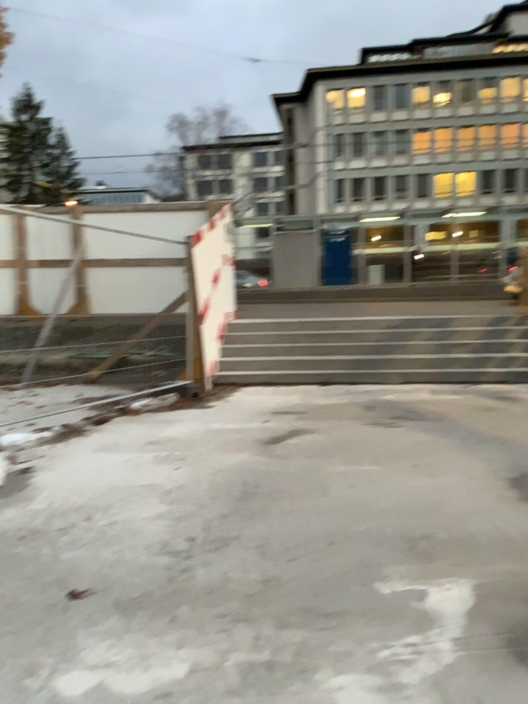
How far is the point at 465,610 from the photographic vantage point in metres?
2.50

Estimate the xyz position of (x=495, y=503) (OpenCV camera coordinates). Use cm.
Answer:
(142, 97, 358)

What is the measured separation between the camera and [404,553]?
3.02m

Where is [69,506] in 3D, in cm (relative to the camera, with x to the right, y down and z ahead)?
(-125, 104, 375)

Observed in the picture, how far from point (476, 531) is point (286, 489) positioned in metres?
1.23

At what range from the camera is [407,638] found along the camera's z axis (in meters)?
2.34

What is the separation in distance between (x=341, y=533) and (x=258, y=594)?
73 centimetres

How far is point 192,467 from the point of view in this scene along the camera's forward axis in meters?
4.38

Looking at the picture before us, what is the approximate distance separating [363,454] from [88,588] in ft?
7.93

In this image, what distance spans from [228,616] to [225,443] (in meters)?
2.47

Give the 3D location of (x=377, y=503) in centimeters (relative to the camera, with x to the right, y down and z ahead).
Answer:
(71, 99, 364)

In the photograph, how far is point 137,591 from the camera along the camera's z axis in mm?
2742

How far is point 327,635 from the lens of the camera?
2373 mm

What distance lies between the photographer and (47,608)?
103 inches

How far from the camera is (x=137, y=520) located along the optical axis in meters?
3.51

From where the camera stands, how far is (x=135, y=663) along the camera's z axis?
224cm
